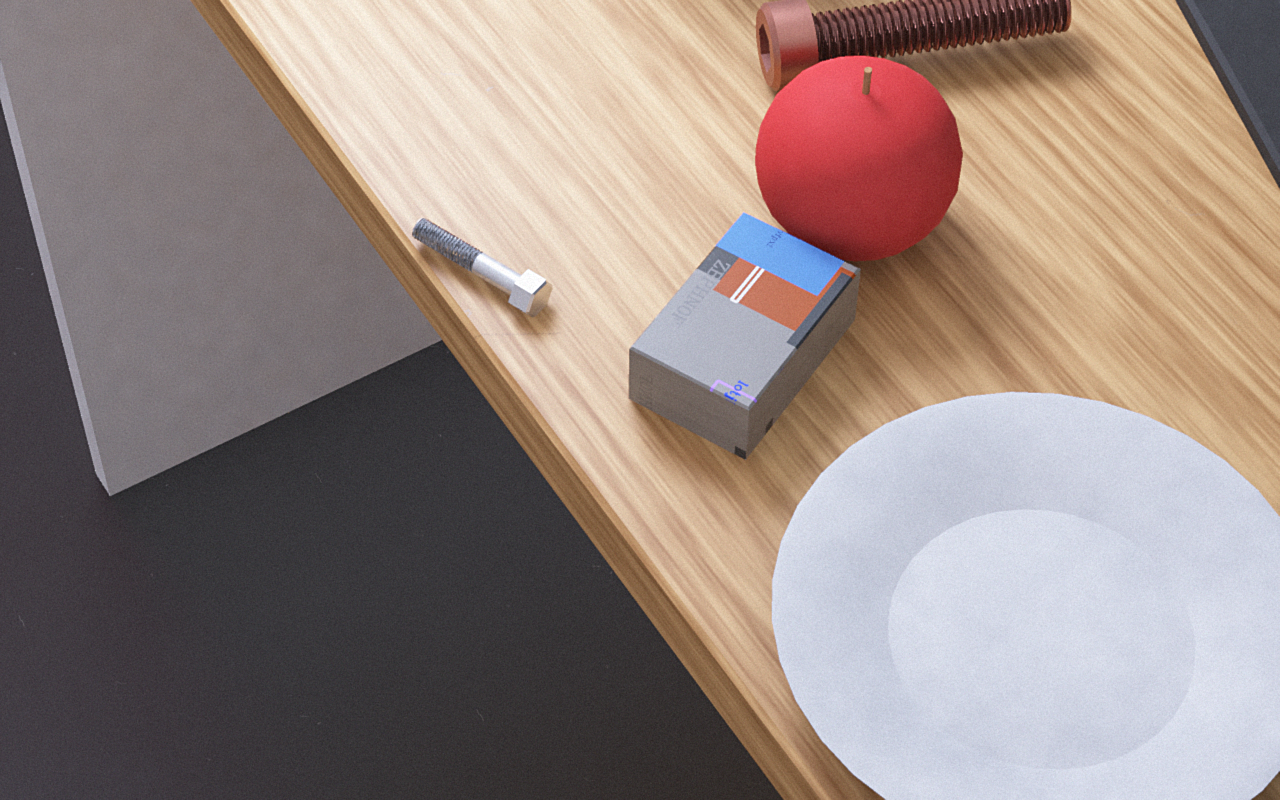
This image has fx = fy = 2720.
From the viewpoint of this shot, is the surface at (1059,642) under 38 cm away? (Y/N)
N.

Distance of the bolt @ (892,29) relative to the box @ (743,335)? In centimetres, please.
15.2

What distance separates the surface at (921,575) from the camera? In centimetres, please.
82.6

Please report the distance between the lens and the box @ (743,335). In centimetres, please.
85.3

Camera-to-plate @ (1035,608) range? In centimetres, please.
82.0

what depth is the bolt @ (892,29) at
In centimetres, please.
94.4

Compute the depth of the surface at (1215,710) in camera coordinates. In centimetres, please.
79.3

